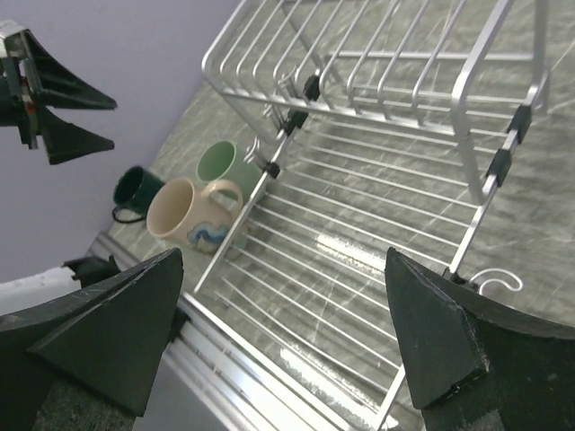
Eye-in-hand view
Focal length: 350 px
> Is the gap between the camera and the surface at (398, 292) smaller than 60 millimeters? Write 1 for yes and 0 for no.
0
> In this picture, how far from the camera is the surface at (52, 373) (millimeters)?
71
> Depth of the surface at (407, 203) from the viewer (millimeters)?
467
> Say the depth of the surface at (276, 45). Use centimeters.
78
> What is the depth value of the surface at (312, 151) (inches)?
23
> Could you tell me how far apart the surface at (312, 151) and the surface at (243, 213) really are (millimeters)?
165
